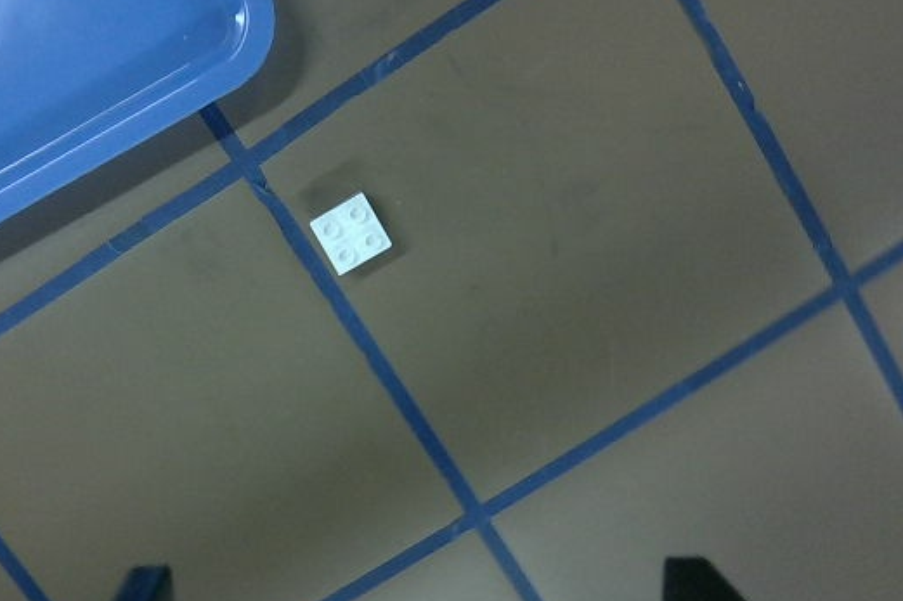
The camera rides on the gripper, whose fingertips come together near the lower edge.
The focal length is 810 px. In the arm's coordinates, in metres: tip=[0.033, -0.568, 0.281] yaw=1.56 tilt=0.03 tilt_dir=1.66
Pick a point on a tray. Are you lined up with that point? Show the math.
Tray: at (0, 30)
Going straight down, the gripper lands at: (359, 339)
Error right in the picture ~ -0.180 m
Error up in the picture ~ 0.166 m
Picture right, in the arm's axes = (cos(yaw), sin(yaw)) = (cos(1.56), sin(1.56)) = (0.011, 1.000)
Picture up, in the arm's axes = (-sin(yaw), cos(yaw)) = (-1.000, 0.011)
Move = error right * picture right + error up * picture up = -0.180 * (0.011, 1.000) + 0.166 * (-1.000, 0.011) = (-0.168, -0.178) m
Target = tip + move = (0.033, -0.568) + (-0.168, -0.178) = (-0.135, -0.746) m
Distance to move = sqrt((-0.168)**2 + (-0.178)**2) = 0.245 m
Lined up (within 0.02 m)? 0.245 >= 0.02, so no
